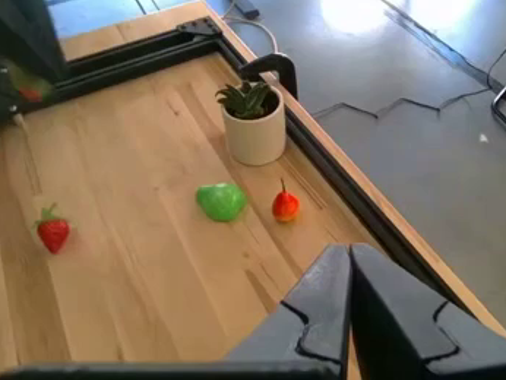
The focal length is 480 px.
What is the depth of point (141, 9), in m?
2.630
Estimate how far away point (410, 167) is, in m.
1.781
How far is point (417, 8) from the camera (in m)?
2.586
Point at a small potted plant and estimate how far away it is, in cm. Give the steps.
Position in the image: (252, 103)
Edge pixels: (246, 81), (261, 163)
Size in the image = sqrt((261 - 246)**2 + (163 - 81)**2) = 83 px
Physical size ~ 10.2 cm
Distance = focal length * physical size / size in the image = 480 * 10.2 / 83 = 59.0 cm
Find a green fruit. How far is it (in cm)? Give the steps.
Position in the image: (220, 198)
Edge pixels: (198, 202), (246, 202)
Size in the image = 246 - 198 = 48 px
Physical size ~ 5.6 cm
Distance = focal length * physical size / size in the image = 480 * 5.6 / 48 = 56.0 cm
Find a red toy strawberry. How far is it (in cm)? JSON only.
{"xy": [51, 224], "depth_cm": 51.1}
